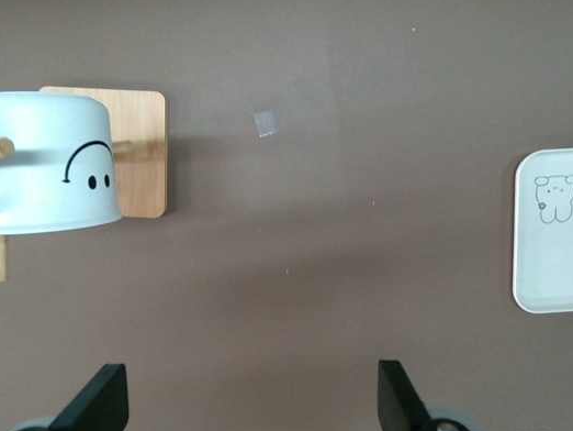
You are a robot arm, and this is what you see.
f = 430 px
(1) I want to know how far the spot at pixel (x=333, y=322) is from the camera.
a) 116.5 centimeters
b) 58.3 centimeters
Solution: b
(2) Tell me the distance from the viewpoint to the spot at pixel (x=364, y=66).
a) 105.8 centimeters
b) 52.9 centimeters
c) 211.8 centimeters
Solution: b
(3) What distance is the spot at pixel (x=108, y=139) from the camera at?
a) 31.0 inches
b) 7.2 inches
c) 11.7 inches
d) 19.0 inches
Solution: c
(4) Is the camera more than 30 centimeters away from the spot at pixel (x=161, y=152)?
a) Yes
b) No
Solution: a
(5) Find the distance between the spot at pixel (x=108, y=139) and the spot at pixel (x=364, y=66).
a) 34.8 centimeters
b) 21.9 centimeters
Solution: a
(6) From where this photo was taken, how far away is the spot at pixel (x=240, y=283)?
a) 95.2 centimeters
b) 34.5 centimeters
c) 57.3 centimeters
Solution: c
